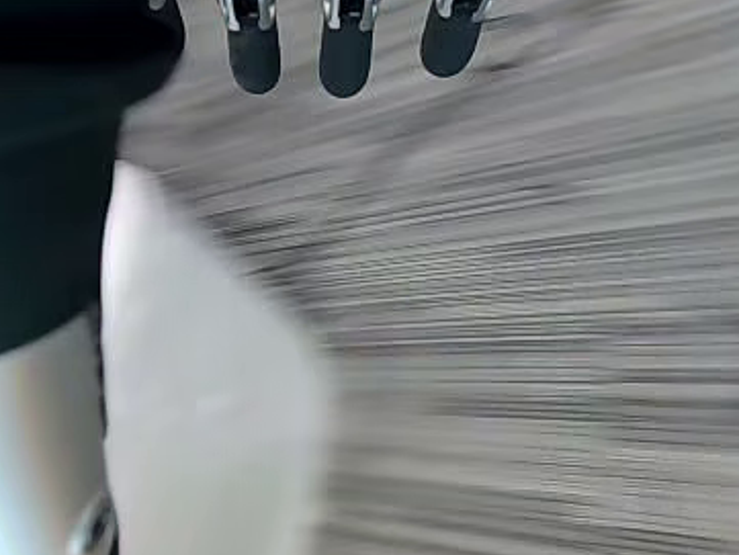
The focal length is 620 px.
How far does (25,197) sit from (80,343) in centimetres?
2.2

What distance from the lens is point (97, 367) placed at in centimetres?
8.3

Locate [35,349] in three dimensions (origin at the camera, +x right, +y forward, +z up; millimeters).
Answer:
(-39, 70, -9)

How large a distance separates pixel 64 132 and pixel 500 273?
67.4 cm

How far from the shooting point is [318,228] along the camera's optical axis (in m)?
0.82

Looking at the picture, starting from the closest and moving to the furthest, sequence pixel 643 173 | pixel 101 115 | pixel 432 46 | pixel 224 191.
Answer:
pixel 101 115 → pixel 432 46 → pixel 643 173 → pixel 224 191

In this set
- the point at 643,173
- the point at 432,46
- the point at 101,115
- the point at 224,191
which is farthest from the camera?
the point at 224,191

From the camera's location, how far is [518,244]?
699 millimetres

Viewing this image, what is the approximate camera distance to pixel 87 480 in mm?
85

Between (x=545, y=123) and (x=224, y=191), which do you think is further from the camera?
(x=224, y=191)

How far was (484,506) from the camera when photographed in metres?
0.71

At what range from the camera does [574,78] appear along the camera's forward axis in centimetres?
65.9

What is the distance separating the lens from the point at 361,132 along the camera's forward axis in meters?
0.79

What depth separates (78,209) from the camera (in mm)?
66

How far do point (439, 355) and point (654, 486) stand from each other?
245mm

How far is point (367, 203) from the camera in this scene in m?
0.78

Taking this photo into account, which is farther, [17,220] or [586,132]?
[586,132]

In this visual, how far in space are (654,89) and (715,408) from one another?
0.31 metres

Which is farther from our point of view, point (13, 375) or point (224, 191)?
point (224, 191)

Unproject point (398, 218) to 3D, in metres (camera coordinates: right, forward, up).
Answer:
(0.035, 0.765, 0.074)

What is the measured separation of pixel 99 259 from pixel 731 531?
0.67m

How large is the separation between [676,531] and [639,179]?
33.2 centimetres

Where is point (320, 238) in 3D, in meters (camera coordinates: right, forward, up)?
(-0.066, 0.817, 0.052)
